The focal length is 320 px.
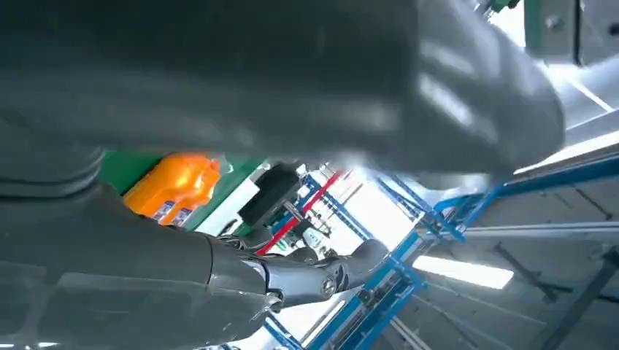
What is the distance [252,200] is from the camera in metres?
1.129

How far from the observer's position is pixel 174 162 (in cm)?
49.8

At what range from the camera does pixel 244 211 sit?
3.678 ft

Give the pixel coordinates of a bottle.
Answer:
(175, 187)
